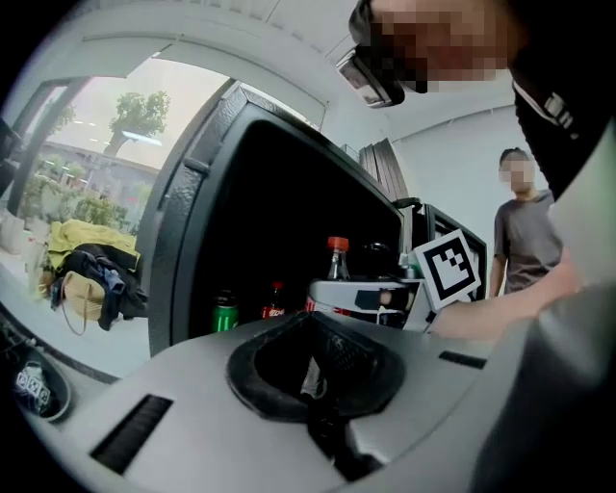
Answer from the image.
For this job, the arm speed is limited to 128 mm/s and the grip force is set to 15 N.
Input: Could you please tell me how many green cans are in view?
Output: One green can
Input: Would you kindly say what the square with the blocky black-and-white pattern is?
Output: It is a printed visual marker of the kind cameras use for tracking.
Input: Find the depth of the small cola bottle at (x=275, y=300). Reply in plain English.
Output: Along the camera's viewing axis, the small cola bottle at (x=275, y=300) is 335 mm out.
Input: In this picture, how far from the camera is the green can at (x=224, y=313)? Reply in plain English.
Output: The image puts the green can at (x=224, y=313) at a depth of 214 mm.
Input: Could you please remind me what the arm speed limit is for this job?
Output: 128 mm/s
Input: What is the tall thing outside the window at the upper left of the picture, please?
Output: A tree
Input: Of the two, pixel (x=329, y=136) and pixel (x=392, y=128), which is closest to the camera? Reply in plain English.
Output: Of the two, pixel (x=329, y=136) and pixel (x=392, y=128), the one nearest the camera is pixel (x=329, y=136).
